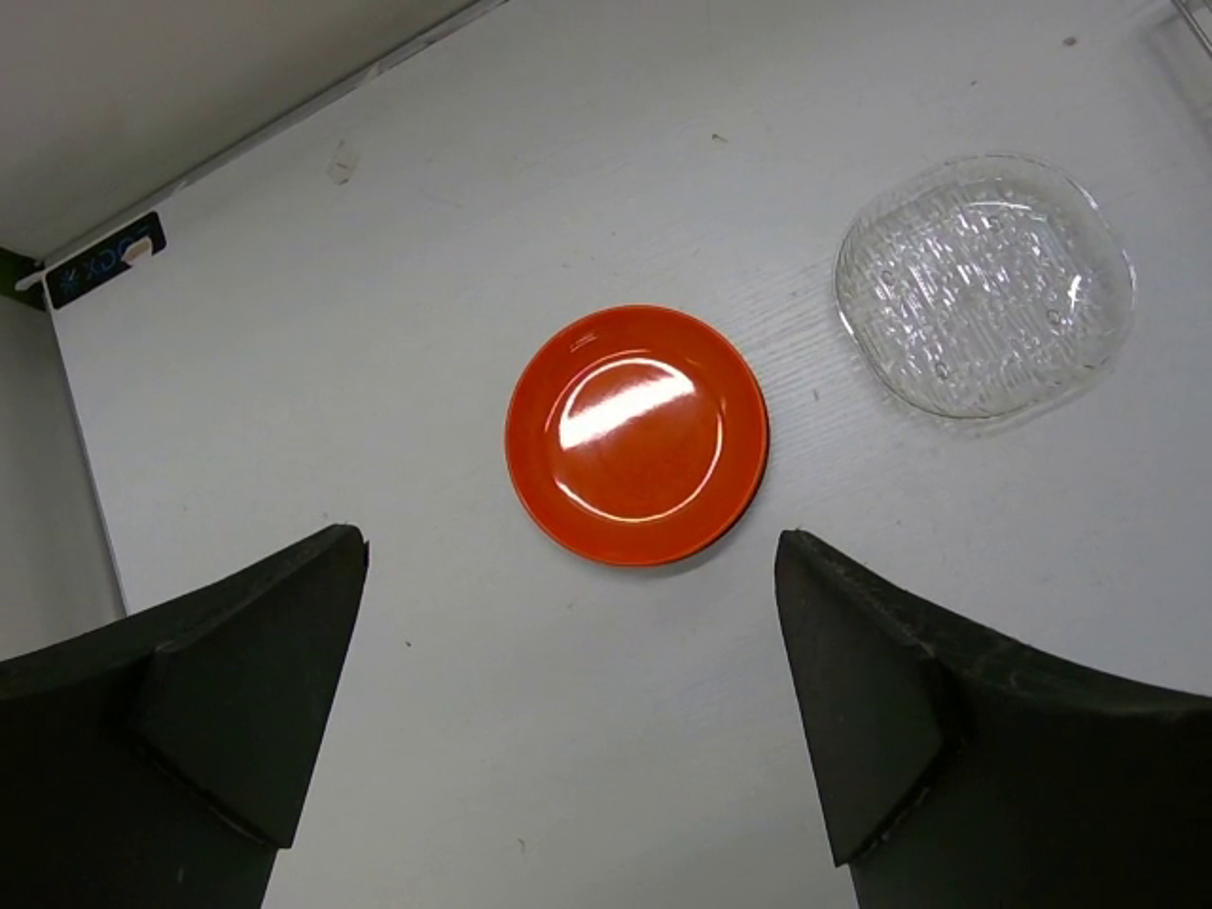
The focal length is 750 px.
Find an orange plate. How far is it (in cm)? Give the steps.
Location: (637, 436)
Edge pixels: (506, 435), (767, 435)
Apparent size = 767 - 506 = 261 px
Real size ~ 15.1 cm
Distance from the camera = focal length * real size / apparent size = 750 * 15.1 / 261 = 43.4 cm
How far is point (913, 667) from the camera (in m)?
0.08
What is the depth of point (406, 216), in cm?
51.0
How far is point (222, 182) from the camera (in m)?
0.55
